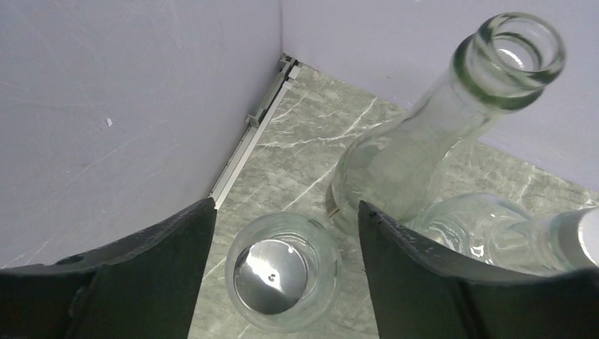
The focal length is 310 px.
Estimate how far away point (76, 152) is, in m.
0.182
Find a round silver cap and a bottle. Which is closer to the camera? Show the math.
Round silver cap: at (271, 271), depth ~ 13.2 cm
Bottle: at (508, 59), depth ~ 10.1 cm
Depths: 10.1 < 13.2
Answer: bottle
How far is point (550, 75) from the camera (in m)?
0.093
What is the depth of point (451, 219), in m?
0.238
